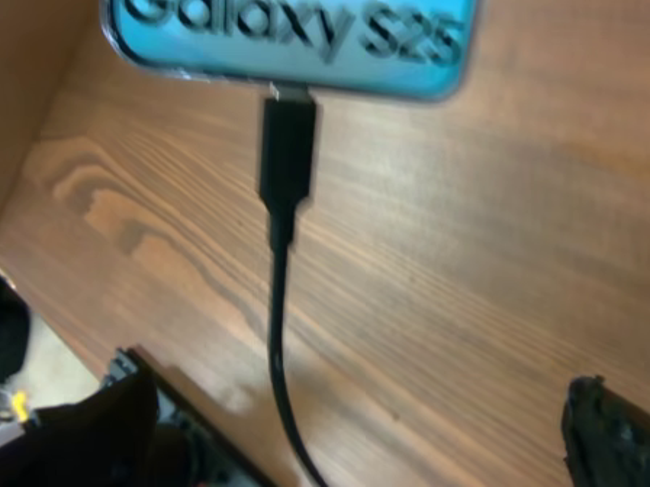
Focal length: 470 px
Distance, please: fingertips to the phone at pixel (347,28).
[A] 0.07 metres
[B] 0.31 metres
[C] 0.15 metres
[A]

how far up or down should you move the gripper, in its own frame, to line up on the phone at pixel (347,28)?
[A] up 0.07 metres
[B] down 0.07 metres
[A]

